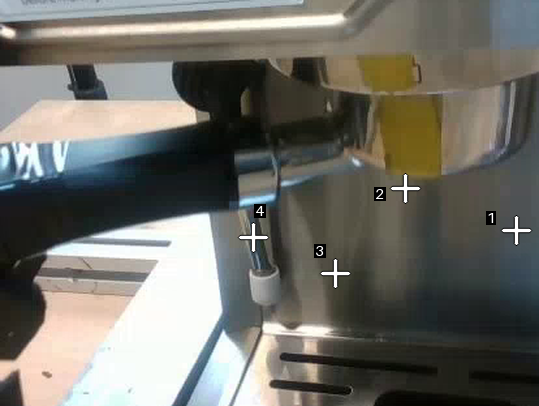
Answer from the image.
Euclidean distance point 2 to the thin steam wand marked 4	66 millimetres
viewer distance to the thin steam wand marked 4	325 millimetres
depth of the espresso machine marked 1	299 millimetres
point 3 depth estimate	333 millimetres
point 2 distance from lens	302 millimetres
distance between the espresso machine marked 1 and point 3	76 millimetres
